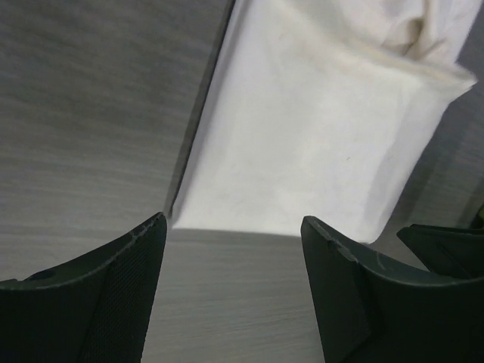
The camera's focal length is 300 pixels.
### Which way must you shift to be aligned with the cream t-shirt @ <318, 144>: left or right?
right

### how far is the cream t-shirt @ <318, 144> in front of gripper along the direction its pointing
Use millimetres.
126

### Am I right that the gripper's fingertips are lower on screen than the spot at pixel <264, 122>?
yes

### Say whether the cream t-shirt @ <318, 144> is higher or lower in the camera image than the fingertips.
higher

